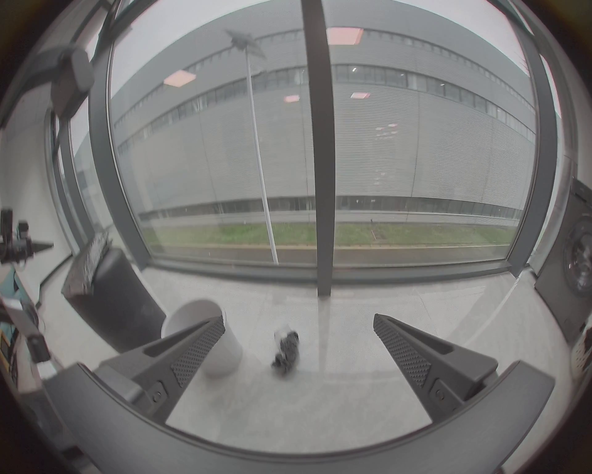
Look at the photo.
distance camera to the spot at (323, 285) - 69.0 cm.
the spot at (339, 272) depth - 79.1 cm.
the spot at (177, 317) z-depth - 44.3 cm.
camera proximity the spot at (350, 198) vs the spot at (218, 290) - The spot at (350, 198).
